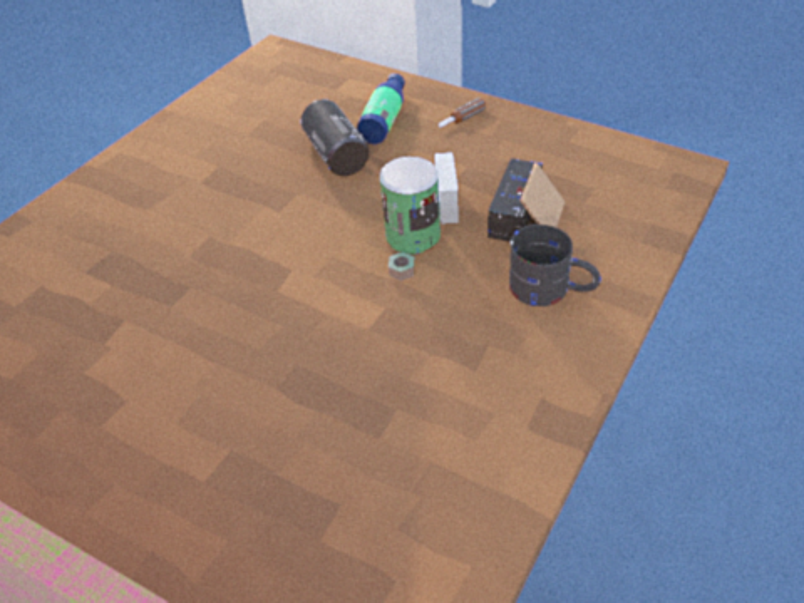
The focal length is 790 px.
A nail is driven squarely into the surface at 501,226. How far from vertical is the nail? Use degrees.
90
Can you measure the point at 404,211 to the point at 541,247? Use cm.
18
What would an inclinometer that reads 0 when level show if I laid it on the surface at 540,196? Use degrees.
53
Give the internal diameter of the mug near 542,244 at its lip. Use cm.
7
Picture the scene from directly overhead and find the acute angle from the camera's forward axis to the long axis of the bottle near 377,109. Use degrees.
19
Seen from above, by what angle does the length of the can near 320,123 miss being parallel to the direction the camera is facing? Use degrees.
21
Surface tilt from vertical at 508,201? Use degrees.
90
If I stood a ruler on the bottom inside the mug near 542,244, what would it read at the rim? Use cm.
6
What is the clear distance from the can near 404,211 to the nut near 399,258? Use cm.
1
